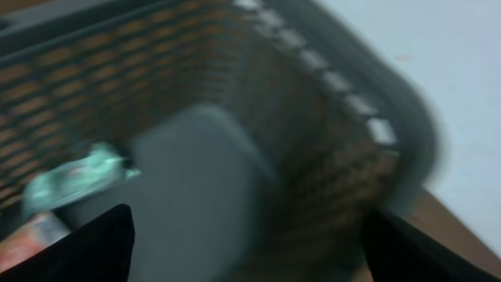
Assuming the grey basket at pixel (74, 70) stays put, should the pale green packet be carried down or up in the picture to reach it?
Answer:
up
would moving the pale green packet left put more distance between it and the gripper? (yes/no)
Answer:
yes
Which sideways move, left or right, gets the gripper away from the grey basket at pixel (74, 70)?
Answer:
right
